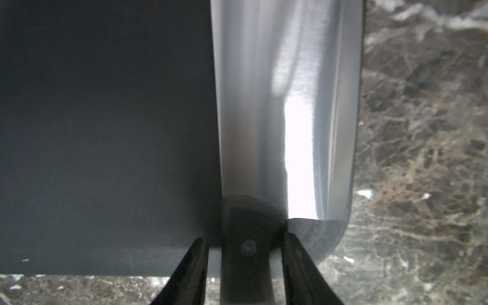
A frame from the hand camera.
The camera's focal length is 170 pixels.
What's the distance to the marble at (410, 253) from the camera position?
102 millimeters
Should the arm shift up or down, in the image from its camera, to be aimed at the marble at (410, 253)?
Down
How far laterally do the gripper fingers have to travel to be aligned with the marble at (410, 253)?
102 millimeters to the right
